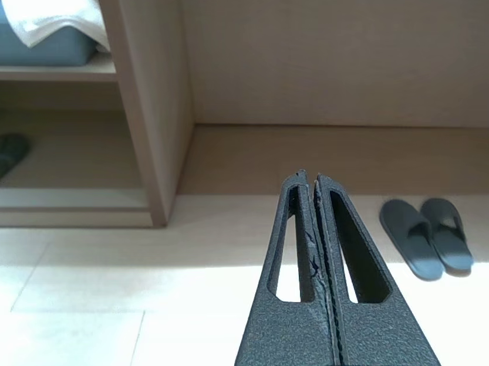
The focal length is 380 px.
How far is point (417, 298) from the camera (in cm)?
86.7
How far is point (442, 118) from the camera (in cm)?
140.3
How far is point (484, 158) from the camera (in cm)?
128.9
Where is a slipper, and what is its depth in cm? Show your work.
Pixel: (407, 226)
Endpoints: (390, 200), (440, 277)
Apparent span = √((440 − 390)² + (277 − 200)²) = 92 px
Physical span ≈ 25.2 cm
Distance from the camera = focal length × physical span / apparent span = 380 × 25.2 / 92 = 104.1 cm
